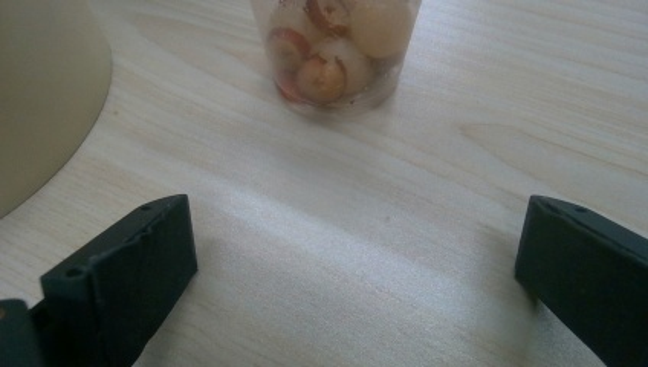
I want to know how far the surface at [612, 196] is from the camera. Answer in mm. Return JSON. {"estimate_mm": 108}
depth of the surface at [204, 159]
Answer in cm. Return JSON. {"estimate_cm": 11.3}
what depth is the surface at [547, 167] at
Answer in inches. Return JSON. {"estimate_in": 4.4}
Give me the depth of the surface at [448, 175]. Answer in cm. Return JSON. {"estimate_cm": 11.1}
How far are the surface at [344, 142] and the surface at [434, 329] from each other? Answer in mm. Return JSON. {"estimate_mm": 64}
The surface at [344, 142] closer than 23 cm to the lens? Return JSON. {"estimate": true}
